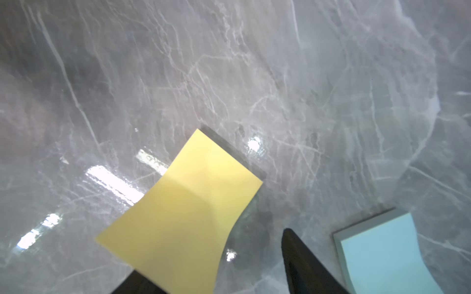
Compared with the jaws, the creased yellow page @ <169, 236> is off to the left.
